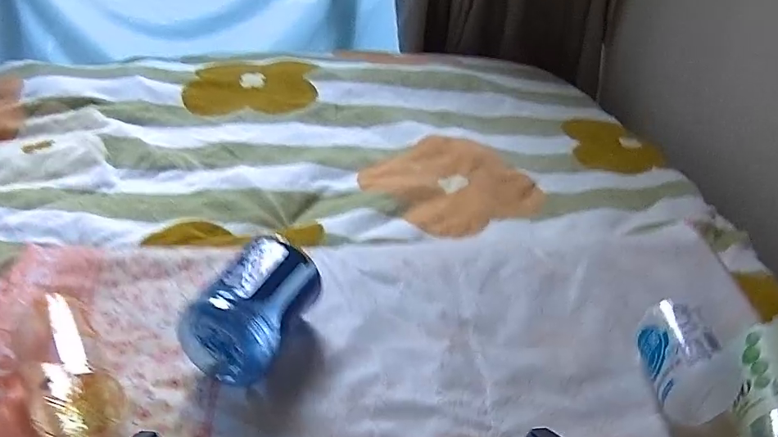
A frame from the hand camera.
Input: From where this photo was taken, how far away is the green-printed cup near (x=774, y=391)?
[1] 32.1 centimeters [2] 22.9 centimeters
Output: 1
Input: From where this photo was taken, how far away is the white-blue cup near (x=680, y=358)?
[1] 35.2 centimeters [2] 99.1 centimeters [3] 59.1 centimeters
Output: 1
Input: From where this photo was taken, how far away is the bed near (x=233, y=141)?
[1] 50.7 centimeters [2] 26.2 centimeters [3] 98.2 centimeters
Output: 3
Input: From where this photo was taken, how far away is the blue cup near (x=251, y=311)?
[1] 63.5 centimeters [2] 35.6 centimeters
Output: 2
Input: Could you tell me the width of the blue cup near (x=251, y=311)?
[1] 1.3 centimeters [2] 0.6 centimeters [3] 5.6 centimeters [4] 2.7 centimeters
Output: 3
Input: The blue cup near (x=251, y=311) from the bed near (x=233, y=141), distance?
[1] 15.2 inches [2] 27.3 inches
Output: 2
